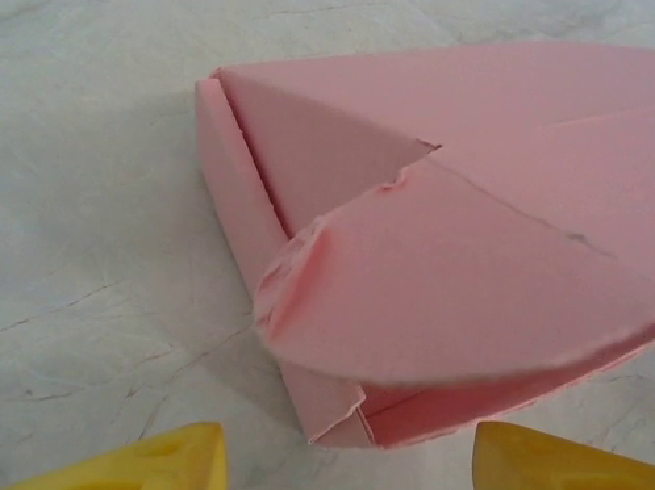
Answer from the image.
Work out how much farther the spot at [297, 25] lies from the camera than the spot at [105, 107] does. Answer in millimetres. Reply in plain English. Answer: Measured from the camera, the spot at [297, 25] sits behind the spot at [105, 107] by 48 mm.
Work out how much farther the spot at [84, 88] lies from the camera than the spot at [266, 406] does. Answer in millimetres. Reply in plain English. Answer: Measured from the camera, the spot at [84, 88] sits behind the spot at [266, 406] by 36 mm.
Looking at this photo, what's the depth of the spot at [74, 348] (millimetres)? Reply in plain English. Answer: From the viewpoint of this photo, the spot at [74, 348] is 143 mm away.
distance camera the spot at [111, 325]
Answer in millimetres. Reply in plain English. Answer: The distance between the camera and the spot at [111, 325] comes out to 149 mm.
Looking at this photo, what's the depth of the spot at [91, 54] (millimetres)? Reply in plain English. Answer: The scene depth at the spot at [91, 54] is 194 mm.
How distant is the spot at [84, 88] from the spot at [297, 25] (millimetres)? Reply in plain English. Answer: The segment joining the spot at [297, 25] and the spot at [84, 88] has a length of 97 mm.
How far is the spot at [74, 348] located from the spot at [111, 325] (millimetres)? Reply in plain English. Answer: The spot at [74, 348] and the spot at [111, 325] are 11 mm apart.
